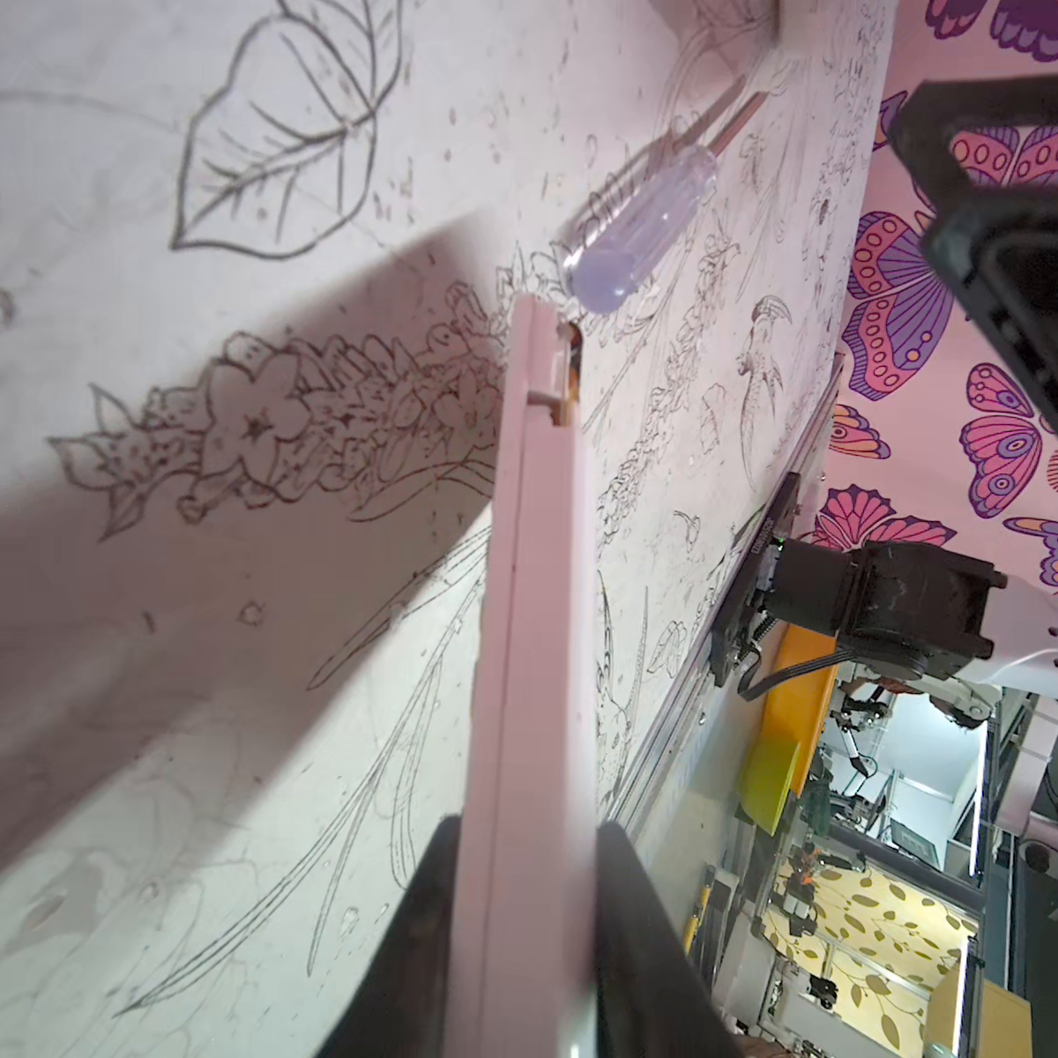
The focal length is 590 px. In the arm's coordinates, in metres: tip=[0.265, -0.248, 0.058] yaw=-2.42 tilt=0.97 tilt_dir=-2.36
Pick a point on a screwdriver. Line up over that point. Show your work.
Screwdriver: pixel (617, 262)
Going straight down, the gripper lands at: (313, 727)
Gap right in the image: about 0.098 m
Gap up in the image: about 0.079 m
Image right, in the arm's axes = (cos(yaw), sin(yaw)) = (cos(-2.42), sin(-2.42)) = (-0.751, -0.661)
Image up, in the arm's axes = (-sin(yaw), cos(yaw)) = (0.661, -0.751)
Move = gap right * image right + gap up * image up = 0.098 * (-0.751, -0.661) + 0.079 * (0.661, -0.751) = (-0.021, -0.124) m
Goal = tip + move = (0.265, -0.248) + (-0.021, -0.124) = (0.244, -0.372) m
Distance to move = sqrt((-0.021)^2 + (-0.124)^2) = 0.126 m
Already lined up (within 0.02 m)? 0.126 >= 0.02, so no
